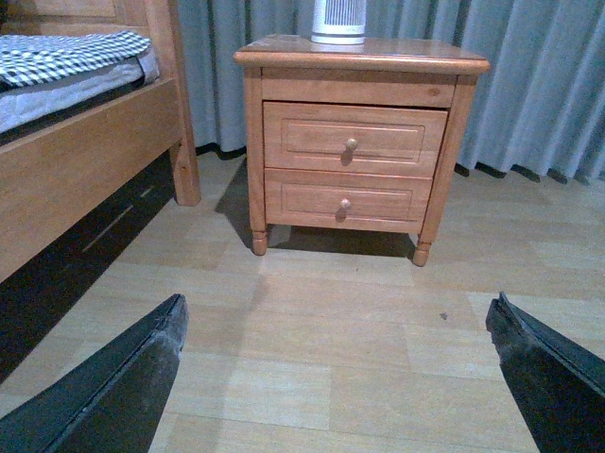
The camera sees the surface at column 43, row 225 at a depth of 21.6 in.
The camera sees the surface at column 392, row 172 at a depth of 31.3 in.
The camera sees the surface at column 595, row 302 at a depth of 32.3 in.
The camera sees the surface at column 163, row 335 at a depth of 3.3 in.
The camera sees the surface at column 549, row 62 at a depth of 42.8 in.
The camera sees the surface at column 506, row 112 at a depth of 46.5 in.
Along the camera's viewing axis, the surface at column 462, row 279 is 34.7 in out.
